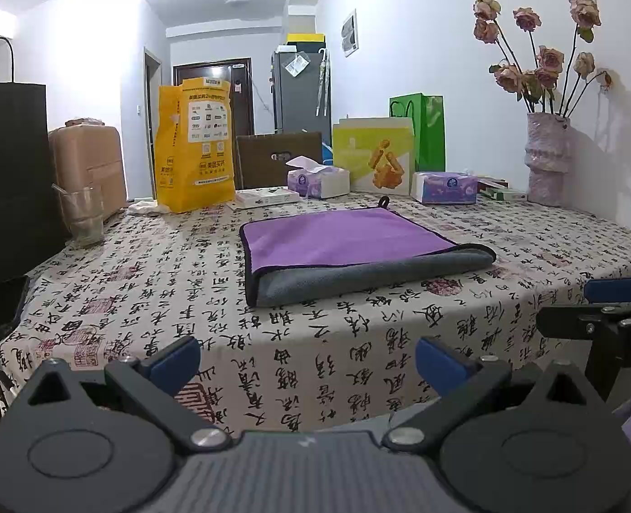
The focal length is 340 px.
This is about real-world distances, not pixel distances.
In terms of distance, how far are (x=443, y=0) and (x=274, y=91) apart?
2370 millimetres

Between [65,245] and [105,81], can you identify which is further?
[105,81]

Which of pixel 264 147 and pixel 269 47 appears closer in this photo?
pixel 264 147

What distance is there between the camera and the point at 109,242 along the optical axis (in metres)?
0.541

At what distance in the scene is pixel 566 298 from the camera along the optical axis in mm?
322

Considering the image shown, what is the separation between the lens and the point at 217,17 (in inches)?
145.26

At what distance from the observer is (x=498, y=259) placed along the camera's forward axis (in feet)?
1.325

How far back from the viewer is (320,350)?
27.2 centimetres

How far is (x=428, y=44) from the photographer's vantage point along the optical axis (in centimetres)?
131.8

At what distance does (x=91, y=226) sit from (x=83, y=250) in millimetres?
47

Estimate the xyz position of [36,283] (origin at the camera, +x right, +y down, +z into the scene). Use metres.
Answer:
(-0.387, 0.038, 0.353)

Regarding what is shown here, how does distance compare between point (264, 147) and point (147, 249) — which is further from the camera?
point (264, 147)

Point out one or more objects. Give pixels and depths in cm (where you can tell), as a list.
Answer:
- glass (81, 216)
- purple towel (342, 239): 48.5 cm
- phone (0, 307)
- yellow bag (195, 143): 69.0 cm
- calligraphy-print cloth (174, 288): 35.8 cm

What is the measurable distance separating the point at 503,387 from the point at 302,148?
1.535 metres

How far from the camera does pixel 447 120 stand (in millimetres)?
1329

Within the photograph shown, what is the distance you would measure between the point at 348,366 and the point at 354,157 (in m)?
0.671

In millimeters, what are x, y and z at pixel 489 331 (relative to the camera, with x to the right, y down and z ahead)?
(175, 75, 304)

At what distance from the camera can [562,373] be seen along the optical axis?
0.071m
